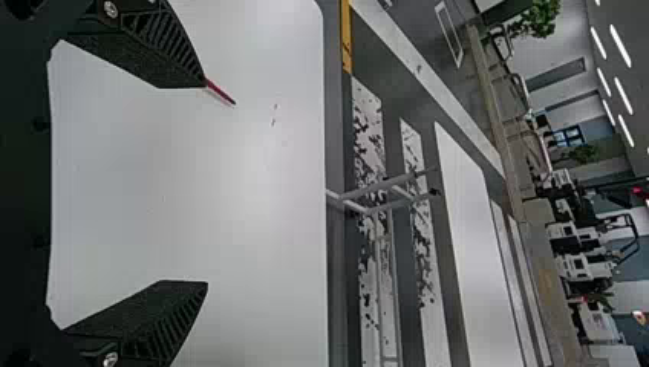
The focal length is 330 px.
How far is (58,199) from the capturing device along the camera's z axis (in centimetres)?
32.8

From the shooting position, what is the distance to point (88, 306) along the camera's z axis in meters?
0.322

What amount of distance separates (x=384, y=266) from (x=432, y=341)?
756mm

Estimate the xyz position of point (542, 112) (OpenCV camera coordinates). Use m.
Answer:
(5.790, -1.898, 8.975)

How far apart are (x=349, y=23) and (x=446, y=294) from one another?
2384mm

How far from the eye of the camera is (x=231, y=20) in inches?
23.43

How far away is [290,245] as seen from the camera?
0.550 m

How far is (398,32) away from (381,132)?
5.349ft

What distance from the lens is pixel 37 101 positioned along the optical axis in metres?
0.083

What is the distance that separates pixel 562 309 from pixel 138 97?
712.7 centimetres

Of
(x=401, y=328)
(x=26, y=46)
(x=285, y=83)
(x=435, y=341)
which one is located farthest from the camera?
(x=435, y=341)

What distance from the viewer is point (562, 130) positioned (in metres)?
8.841

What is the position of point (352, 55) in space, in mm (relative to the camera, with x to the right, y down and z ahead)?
(183, -1000, 2625)

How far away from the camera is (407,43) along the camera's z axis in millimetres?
3796

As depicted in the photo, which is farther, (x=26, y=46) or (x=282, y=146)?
(x=282, y=146)

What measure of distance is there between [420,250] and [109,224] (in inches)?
97.51

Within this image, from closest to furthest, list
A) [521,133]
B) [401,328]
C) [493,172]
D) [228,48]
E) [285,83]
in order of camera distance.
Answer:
[228,48] → [285,83] → [401,328] → [493,172] → [521,133]

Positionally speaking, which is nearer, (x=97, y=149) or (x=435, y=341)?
(x=97, y=149)

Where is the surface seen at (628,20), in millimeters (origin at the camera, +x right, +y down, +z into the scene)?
(5369, -2908, 5955)

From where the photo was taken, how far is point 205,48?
1.738ft

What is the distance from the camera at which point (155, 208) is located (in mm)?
398

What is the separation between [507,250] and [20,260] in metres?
5.360

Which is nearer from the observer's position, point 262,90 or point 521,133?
point 262,90
